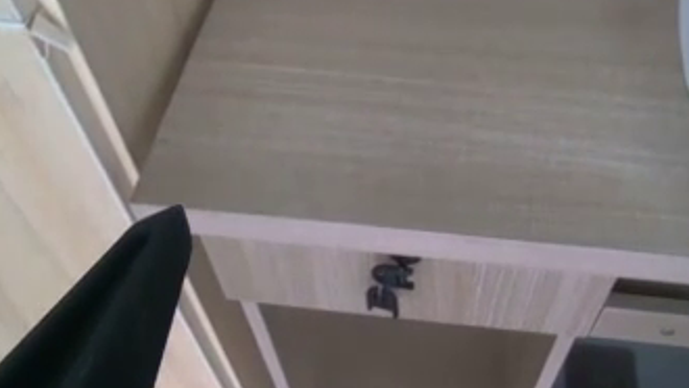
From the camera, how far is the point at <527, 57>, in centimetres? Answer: Maybe 50.5 cm.
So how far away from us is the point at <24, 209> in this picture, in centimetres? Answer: Around 52.3 cm.
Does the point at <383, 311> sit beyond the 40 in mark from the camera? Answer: No.
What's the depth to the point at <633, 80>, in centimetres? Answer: Around 48.7 cm.
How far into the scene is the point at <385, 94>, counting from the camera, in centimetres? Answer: It's 48.7 cm away.
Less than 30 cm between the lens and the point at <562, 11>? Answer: No.
